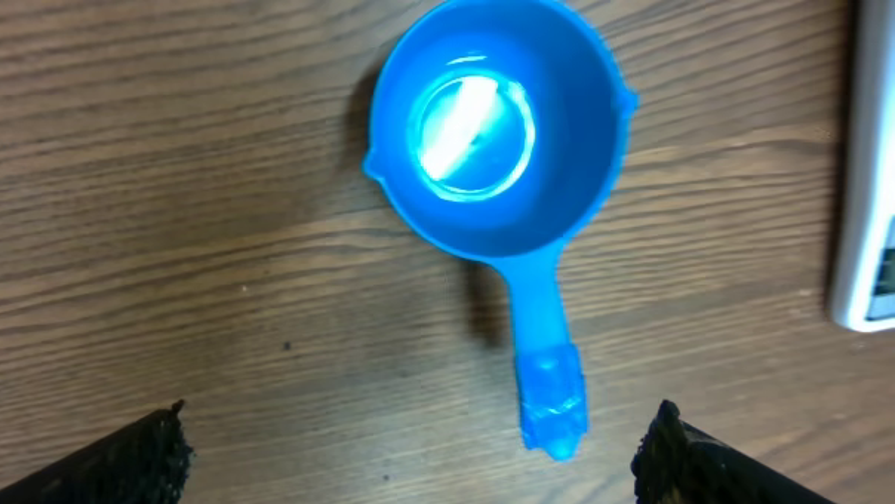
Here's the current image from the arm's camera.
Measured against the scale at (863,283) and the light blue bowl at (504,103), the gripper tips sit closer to the light blue bowl.
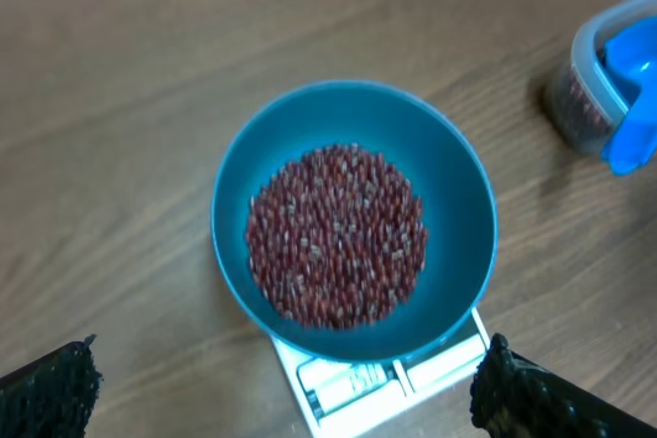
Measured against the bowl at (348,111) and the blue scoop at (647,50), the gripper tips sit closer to the bowl.
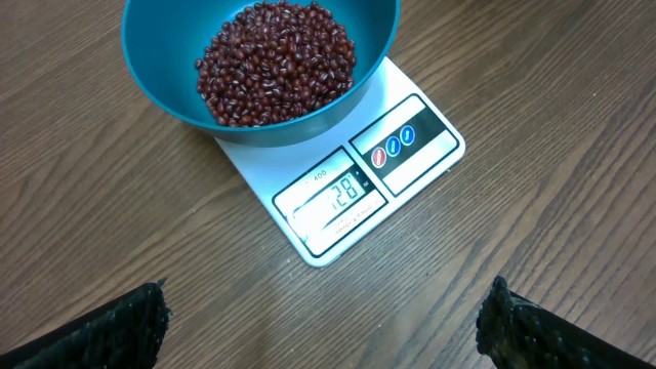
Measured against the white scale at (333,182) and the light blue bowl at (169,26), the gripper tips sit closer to the white scale.
